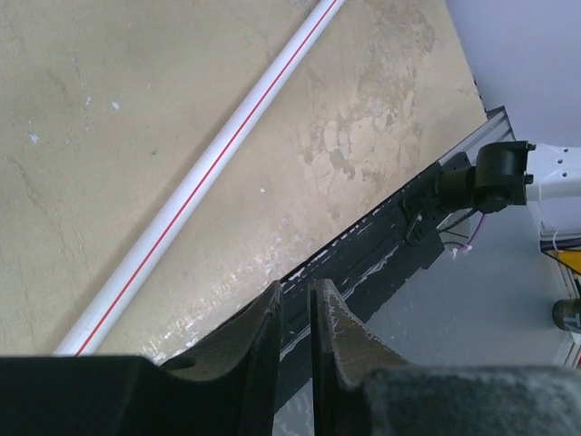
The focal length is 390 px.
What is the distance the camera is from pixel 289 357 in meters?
0.425

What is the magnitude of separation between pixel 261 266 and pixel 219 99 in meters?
0.184

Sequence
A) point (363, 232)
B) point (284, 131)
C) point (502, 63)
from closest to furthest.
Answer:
1. point (284, 131)
2. point (363, 232)
3. point (502, 63)

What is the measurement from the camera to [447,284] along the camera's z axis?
0.591 meters

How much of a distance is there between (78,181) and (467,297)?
568mm

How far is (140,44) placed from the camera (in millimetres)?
384

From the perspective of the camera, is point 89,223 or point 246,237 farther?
point 246,237

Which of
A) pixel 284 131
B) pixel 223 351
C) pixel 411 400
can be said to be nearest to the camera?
pixel 411 400

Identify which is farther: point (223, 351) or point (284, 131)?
point (284, 131)

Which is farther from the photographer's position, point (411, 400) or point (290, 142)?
point (290, 142)

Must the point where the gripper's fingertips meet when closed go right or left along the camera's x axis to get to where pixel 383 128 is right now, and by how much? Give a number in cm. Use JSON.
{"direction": "right", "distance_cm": 13.1}

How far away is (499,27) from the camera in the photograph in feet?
2.252

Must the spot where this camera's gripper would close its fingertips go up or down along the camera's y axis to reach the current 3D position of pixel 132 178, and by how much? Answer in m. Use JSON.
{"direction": "up", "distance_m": 0.062}

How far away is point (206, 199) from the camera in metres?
0.404

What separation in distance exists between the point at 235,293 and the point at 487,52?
669 mm

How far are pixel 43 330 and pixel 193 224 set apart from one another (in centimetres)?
14.8

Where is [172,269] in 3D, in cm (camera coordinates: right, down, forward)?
(-11.1, 4.9, 37.8)

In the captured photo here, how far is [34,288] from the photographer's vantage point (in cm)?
32.0

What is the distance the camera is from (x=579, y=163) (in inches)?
17.36

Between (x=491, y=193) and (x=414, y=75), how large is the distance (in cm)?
24.1

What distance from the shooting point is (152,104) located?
38.4 cm

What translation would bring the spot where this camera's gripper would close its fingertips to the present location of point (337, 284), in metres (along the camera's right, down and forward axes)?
(0.053, 0.056, 0.329)

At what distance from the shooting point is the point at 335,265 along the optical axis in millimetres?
480

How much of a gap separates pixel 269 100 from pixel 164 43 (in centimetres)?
11.7

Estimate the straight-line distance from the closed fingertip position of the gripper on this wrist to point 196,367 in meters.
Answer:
0.082

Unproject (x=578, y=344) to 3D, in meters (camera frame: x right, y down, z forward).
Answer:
(0.664, 0.292, 0.834)

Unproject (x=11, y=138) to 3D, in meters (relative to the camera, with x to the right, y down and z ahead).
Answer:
(-0.217, -0.062, 0.322)
